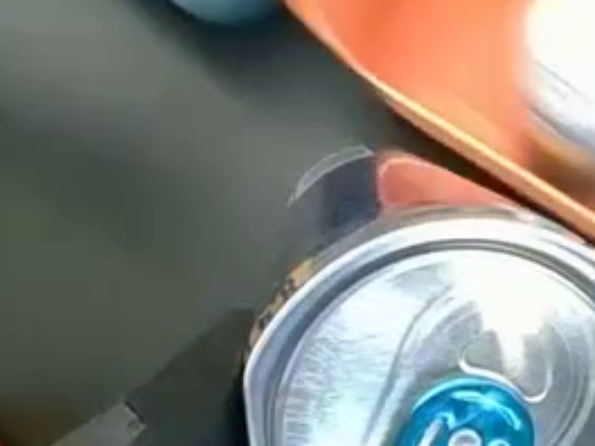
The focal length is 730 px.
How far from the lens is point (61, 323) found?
42.9 centimetres

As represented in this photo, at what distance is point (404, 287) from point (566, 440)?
2.4cm

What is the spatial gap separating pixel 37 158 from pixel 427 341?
42.4 centimetres

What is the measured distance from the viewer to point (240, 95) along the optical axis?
0.433 m

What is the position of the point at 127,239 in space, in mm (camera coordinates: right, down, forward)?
(-97, 10, 431)

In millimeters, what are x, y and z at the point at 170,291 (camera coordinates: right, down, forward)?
(-70, 38, 416)

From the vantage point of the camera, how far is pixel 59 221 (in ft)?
1.462

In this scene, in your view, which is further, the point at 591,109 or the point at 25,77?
the point at 25,77

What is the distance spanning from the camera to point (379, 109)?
408 mm

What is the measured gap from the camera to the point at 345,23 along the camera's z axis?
362mm

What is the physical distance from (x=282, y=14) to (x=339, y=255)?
38.4cm

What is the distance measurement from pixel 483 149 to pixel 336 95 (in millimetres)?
127

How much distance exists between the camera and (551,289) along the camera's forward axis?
2.96 inches

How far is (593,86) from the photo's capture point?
0.839ft

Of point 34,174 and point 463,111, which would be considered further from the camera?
point 34,174

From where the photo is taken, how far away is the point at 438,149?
39.2 cm

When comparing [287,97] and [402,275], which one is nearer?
[402,275]
